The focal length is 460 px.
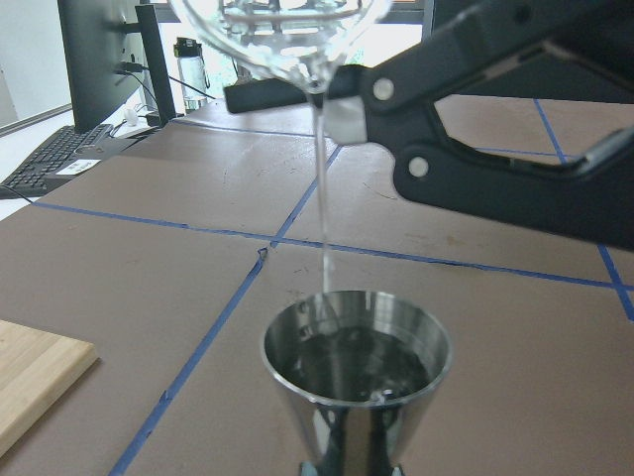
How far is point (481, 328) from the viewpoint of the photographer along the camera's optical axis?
17.61 inches

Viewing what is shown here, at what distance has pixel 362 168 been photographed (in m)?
0.792

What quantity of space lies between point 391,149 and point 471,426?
0.306 meters

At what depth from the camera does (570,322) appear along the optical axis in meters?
0.452

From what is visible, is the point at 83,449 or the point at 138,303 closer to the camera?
the point at 83,449

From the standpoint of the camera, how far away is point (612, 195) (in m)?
0.101

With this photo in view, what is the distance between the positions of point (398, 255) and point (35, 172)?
0.868 m

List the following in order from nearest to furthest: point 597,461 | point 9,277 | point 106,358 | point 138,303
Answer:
point 597,461 → point 106,358 → point 138,303 → point 9,277

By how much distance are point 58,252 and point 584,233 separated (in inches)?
24.08

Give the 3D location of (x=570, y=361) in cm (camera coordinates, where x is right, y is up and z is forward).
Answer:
(22.5, -10.7, 40.9)

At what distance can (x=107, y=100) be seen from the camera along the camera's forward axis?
38.02 inches

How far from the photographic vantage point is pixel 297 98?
0.401 feet

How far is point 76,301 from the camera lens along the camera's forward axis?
0.495 m

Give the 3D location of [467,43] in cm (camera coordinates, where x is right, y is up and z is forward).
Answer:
(3.3, 4.4, 10.2)

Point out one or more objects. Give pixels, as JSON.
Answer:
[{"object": "jigger", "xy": [357, 393]}]

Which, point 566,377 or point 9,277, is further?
point 9,277

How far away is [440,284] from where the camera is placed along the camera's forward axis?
50.9 centimetres

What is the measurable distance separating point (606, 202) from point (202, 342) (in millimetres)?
393
